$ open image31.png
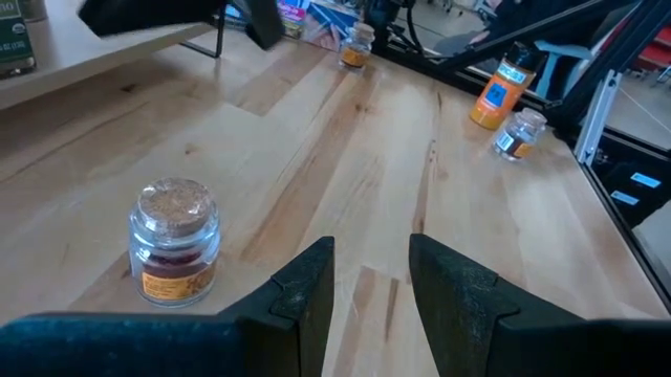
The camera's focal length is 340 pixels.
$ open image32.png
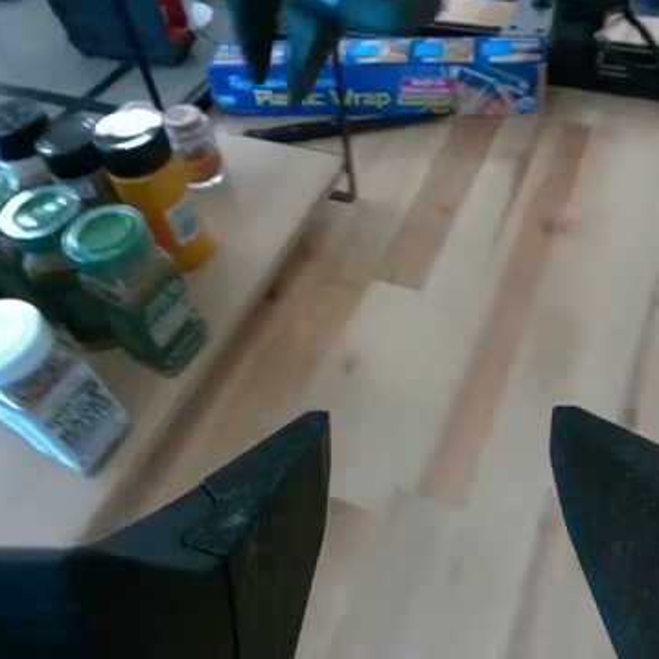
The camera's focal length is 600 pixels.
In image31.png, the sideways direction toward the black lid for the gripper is right.
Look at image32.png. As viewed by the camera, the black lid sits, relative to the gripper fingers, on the left.
